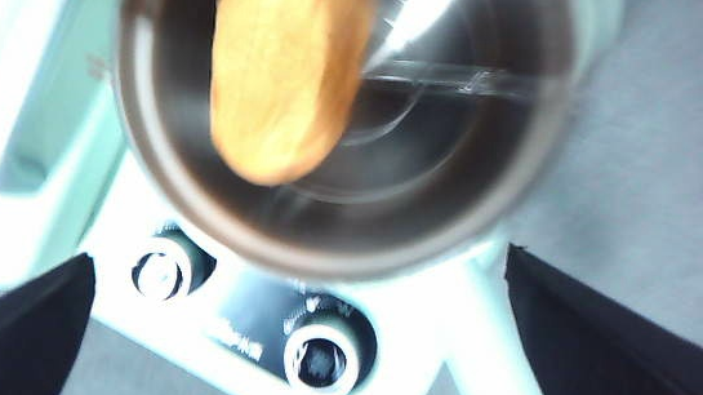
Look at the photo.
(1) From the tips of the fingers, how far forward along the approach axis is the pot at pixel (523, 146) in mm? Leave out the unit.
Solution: 67
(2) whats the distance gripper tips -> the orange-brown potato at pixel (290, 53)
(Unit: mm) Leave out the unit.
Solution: 90
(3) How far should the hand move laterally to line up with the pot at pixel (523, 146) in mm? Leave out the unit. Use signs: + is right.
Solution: 70
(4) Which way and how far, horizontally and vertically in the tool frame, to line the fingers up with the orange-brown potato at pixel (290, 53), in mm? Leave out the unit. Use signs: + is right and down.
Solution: -4, -26
